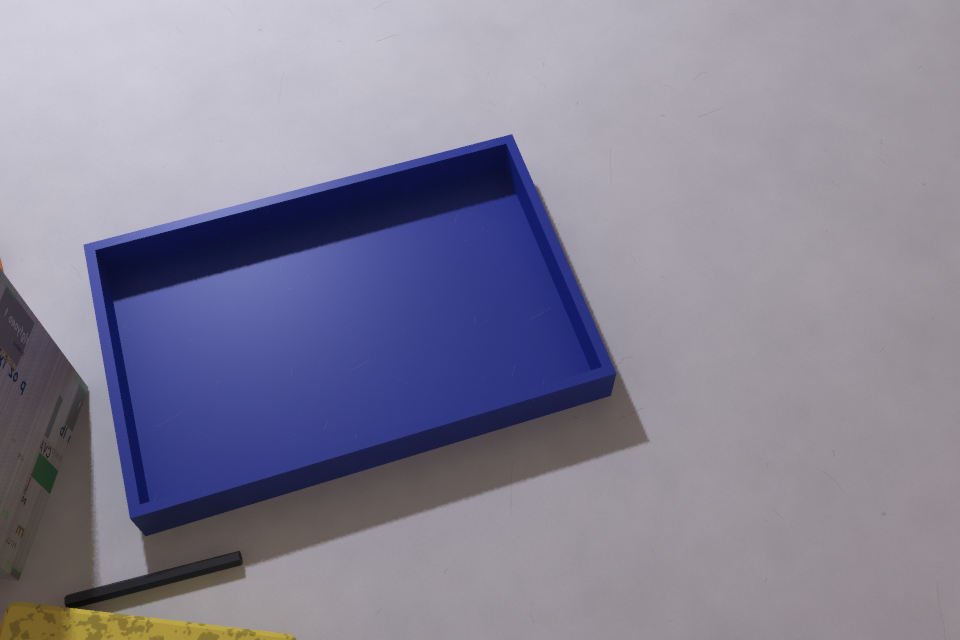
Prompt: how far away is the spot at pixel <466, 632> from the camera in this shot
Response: I'd say 41.4 centimetres.

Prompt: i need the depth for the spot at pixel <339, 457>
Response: Its depth is about 42.8 centimetres.

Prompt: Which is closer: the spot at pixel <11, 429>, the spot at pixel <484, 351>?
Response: The spot at pixel <11, 429> is nearer.

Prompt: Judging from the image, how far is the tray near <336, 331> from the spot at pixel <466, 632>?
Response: Estimated: 14.6 centimetres.

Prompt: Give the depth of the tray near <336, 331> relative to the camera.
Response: That's 47.7 centimetres.

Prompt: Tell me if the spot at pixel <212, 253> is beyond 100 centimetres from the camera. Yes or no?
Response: no

